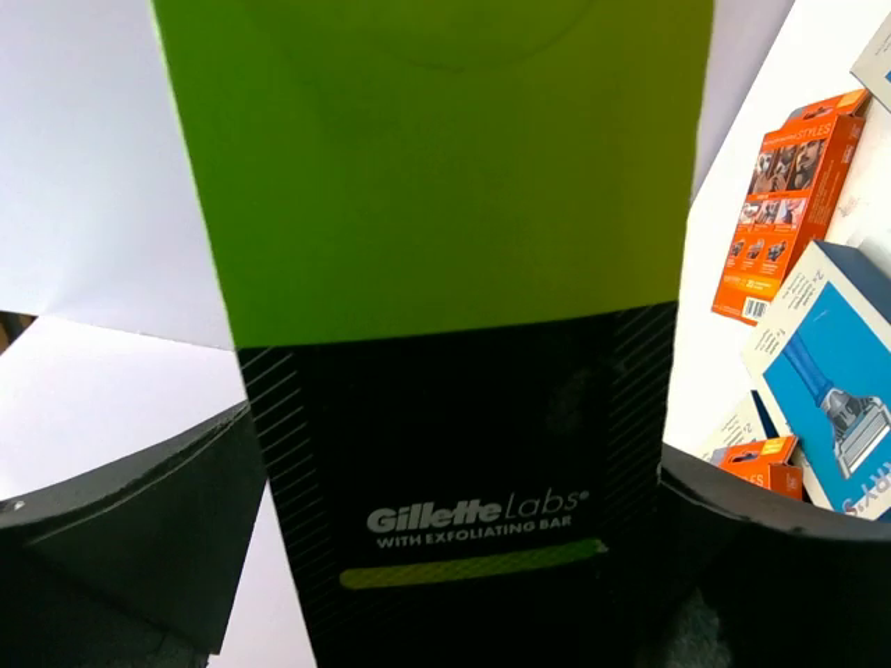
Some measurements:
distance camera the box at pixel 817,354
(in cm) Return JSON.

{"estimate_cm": 37.1}

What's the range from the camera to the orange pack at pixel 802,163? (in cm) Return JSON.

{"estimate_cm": 44.0}

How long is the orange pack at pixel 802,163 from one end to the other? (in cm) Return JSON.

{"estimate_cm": 19.5}

